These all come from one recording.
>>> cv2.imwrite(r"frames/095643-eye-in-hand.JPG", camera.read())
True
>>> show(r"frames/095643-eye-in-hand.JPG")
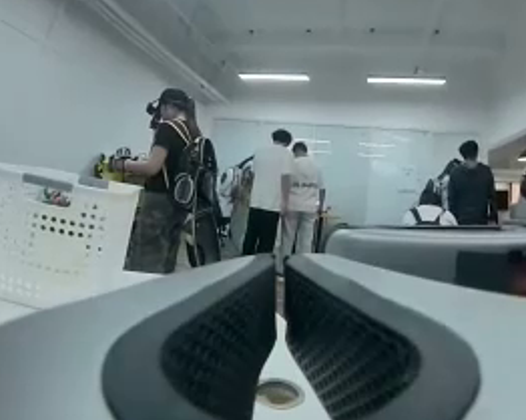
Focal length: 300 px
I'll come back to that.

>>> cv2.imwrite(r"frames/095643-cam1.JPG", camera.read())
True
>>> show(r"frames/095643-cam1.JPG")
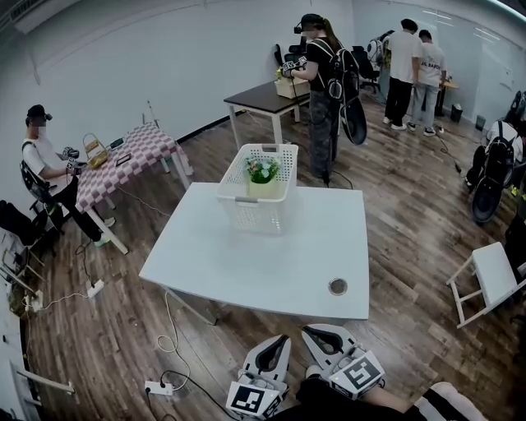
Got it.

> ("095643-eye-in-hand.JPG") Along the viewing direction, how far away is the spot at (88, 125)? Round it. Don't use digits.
eleven feet
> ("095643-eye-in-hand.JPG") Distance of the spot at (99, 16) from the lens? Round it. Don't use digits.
ten feet
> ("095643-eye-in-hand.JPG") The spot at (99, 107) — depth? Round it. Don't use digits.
twelve feet
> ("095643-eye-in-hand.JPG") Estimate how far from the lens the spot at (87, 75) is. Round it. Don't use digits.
ten feet
